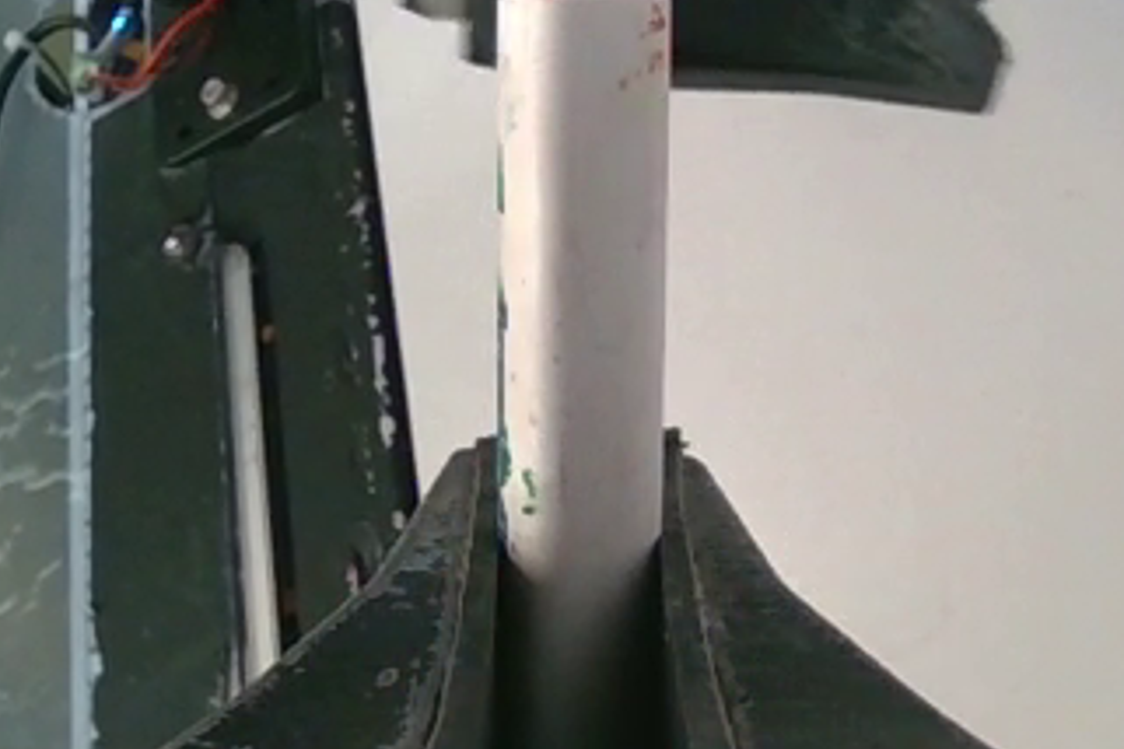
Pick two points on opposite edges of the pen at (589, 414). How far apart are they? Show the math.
Real size ≈ 1.2 cm
Edges: (502, 414), (663, 414)
Size in pixels = 663 − 502 = 161 px
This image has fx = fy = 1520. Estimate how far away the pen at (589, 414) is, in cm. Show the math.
Distance from the camera = focal length × real size / size in pixels = 1520 × 1.2 / 161 = 11.3 cm
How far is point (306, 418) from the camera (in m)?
0.474
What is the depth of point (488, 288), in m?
0.459
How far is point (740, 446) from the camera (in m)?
0.395
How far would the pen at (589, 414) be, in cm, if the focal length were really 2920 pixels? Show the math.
Distance from the camera = focal length × real size / size in pixels = 2920 × 1.2 / 161 = 21.8 cm
